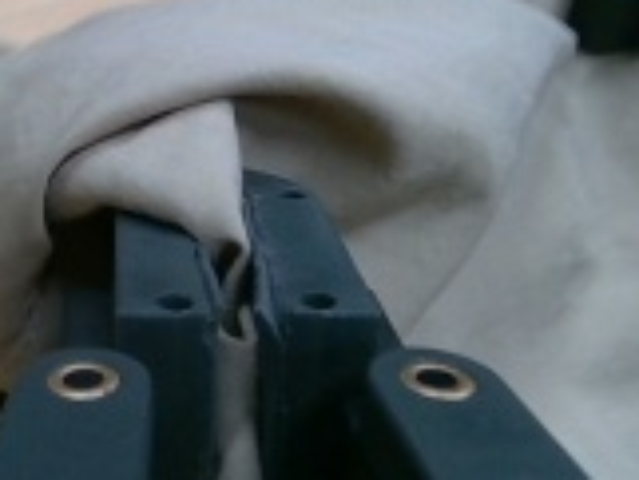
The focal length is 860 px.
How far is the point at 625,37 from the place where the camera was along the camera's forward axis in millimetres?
265

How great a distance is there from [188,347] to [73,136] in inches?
1.42

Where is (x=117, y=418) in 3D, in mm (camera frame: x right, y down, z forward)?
(-16, 14, 66)

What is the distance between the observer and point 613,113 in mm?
264

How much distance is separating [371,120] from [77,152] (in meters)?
0.04

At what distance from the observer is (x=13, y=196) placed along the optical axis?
0.10 meters

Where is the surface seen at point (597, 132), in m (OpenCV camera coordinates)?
(0.074, -0.030, 0.261)

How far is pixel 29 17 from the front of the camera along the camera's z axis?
444 millimetres

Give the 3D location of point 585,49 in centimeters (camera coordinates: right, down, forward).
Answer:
(7.4, -5.5, 26.8)

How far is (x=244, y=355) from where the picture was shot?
89mm

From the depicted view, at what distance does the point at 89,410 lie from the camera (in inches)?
2.61

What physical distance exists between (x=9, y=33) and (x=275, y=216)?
37.7 cm

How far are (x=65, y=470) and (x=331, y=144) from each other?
76 mm

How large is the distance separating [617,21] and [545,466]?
21.9 cm

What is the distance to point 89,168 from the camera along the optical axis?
0.10m

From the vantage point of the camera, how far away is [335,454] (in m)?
0.09

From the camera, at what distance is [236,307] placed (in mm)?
94
